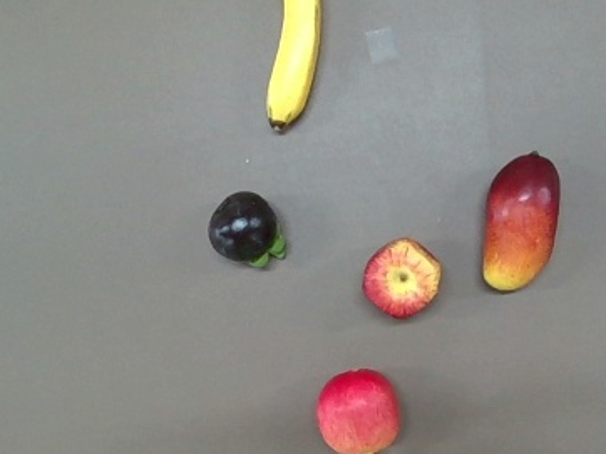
1. Planning a pinch grasp on the small dark purple fruit: how wide is it?
My estimate is 0.06 m.
2. Tell me how far it is between the uniformly red pomegranate @ (359, 412) and the small dark purple fruit @ (241, 228).
Best guess: 0.19 m.
